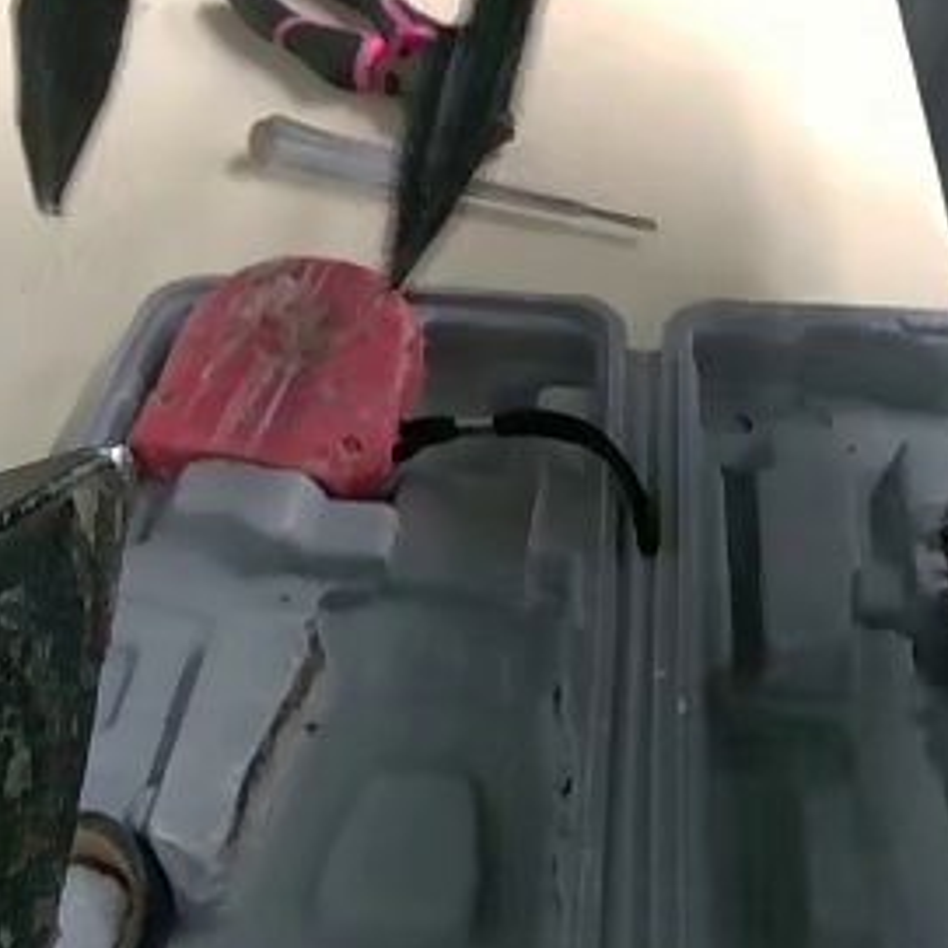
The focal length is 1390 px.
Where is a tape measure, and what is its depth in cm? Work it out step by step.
Position in the image: (281, 376)
Edges: (169, 360), (420, 385)
Apparent size = √((420 - 169)² + (385 - 360)²) = 252 px
Actual size ≈ 5.9 cm
Depth = focal length · actual size / apparent size = 1390 · 5.9 / 252 = 32.5 cm
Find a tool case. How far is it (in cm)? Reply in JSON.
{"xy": [404, 911], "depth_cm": 21.8}
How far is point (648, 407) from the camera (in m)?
0.305
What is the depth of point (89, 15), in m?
0.259
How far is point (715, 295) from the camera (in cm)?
36.5
